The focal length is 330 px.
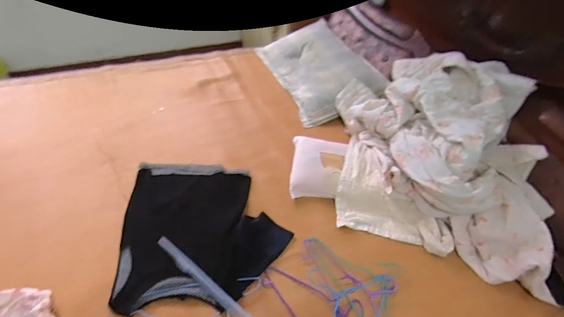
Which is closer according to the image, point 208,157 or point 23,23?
point 208,157

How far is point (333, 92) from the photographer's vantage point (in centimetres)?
148.8

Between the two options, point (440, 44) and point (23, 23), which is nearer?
point (440, 44)

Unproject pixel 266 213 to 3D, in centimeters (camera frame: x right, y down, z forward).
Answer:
(-5.0, 18.3, 107.6)

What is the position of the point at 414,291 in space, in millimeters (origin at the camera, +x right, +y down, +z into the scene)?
(376, 377, 923)

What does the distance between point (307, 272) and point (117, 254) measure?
55.2cm

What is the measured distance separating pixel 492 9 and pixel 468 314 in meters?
1.123

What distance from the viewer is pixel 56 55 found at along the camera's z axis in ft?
7.516

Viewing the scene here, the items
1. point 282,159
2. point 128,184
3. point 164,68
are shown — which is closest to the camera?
point 128,184

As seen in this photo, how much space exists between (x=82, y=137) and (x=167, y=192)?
422mm

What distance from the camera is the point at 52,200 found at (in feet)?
3.436

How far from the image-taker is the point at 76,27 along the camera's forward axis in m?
2.326

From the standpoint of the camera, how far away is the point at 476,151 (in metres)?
0.984

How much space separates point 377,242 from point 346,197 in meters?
0.182

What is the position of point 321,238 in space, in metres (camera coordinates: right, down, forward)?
(0.128, 0.261, 1.059)

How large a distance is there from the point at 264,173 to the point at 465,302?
2.440 feet

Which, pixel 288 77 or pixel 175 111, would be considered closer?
pixel 175 111

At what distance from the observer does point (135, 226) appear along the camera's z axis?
0.994 metres

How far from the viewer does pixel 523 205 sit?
3.216 feet

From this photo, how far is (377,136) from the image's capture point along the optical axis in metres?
1.285

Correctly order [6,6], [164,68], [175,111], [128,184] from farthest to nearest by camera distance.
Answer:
[6,6]
[164,68]
[175,111]
[128,184]

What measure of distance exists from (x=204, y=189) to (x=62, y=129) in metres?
0.619

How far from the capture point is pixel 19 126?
4.068 ft
